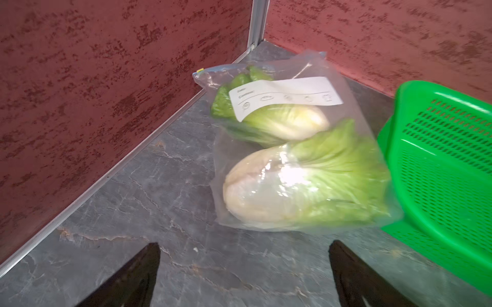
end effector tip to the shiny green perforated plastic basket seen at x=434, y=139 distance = 16.7 in.
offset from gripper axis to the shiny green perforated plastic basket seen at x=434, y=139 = Right: 13.9 in and down: 1.4 in.
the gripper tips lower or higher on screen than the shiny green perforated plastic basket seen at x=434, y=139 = Lower.
